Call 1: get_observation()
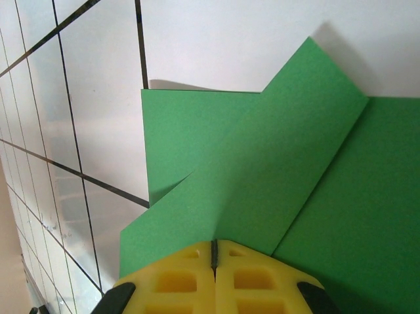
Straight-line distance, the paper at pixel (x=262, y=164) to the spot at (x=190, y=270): four centimetres.
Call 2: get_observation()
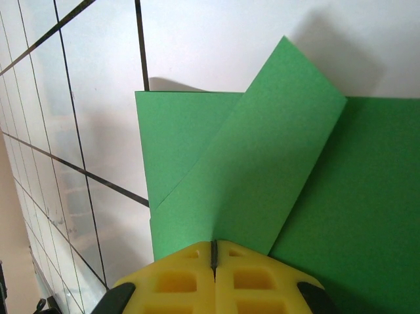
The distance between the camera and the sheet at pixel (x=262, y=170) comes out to seven centimetres.
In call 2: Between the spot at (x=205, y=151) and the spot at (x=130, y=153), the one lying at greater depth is the spot at (x=130, y=153).
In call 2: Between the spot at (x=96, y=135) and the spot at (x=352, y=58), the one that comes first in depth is the spot at (x=352, y=58).
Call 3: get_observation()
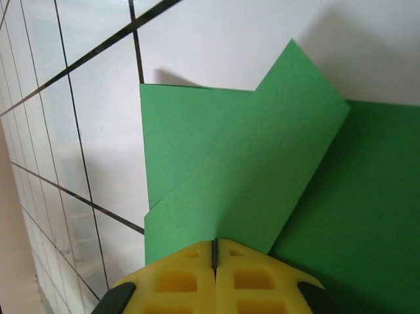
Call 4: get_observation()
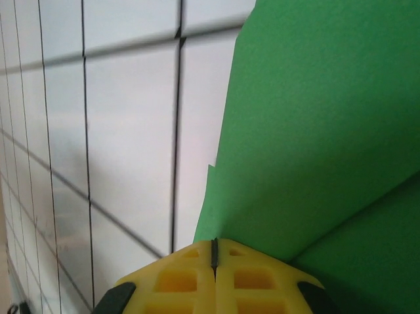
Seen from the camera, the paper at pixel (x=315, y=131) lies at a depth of six centimetres.
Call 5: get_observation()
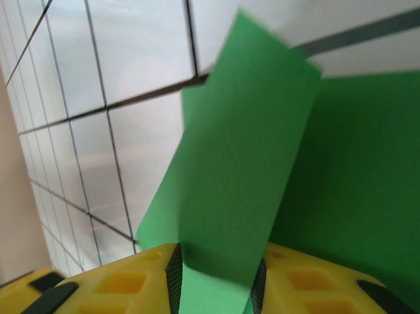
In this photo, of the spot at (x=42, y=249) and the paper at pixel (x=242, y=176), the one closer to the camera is the paper at pixel (x=242, y=176).
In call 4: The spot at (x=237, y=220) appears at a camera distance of eight centimetres.
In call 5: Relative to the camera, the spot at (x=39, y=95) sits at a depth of thirty-three centimetres.
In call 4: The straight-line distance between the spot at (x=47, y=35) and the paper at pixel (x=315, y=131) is twenty-five centimetres.
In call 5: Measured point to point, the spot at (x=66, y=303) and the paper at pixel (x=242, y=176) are five centimetres apart.
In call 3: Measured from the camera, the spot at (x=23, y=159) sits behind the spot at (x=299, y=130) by thirty-six centimetres.
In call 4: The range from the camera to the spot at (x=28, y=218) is thirty-seven centimetres.
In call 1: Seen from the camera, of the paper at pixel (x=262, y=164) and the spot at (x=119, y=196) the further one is the spot at (x=119, y=196).
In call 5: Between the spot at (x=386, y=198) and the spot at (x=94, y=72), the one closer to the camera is the spot at (x=386, y=198).
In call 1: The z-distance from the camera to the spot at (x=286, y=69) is six centimetres.
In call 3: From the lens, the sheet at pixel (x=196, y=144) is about nine centimetres away.
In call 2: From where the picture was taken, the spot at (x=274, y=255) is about eight centimetres away.
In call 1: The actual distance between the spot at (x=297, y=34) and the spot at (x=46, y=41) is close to twenty centimetres.
